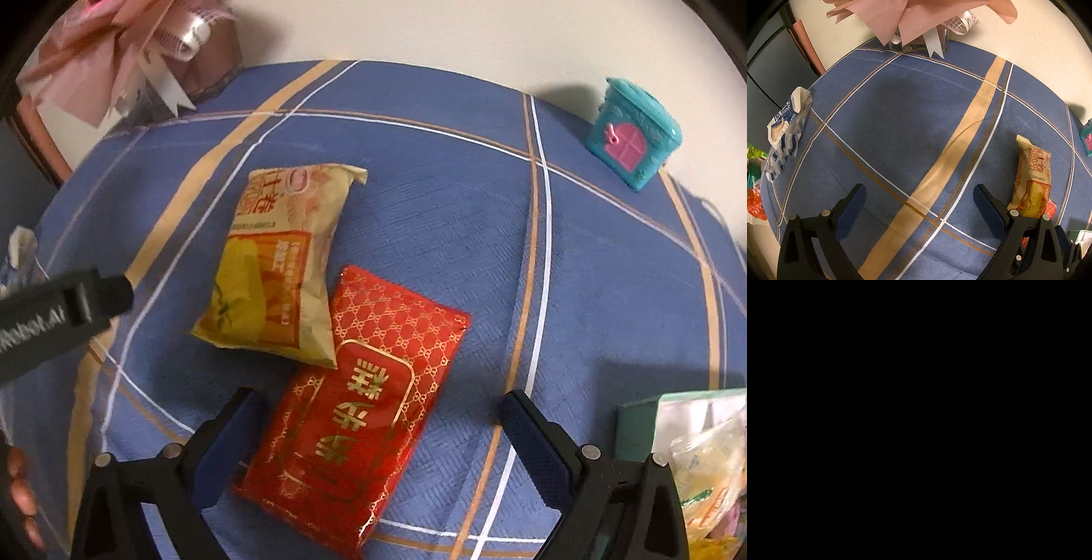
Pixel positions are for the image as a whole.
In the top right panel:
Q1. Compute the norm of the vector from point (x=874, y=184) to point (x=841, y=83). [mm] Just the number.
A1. 235

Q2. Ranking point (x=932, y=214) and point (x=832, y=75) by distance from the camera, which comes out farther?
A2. point (x=832, y=75)

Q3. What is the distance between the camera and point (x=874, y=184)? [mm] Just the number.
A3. 143

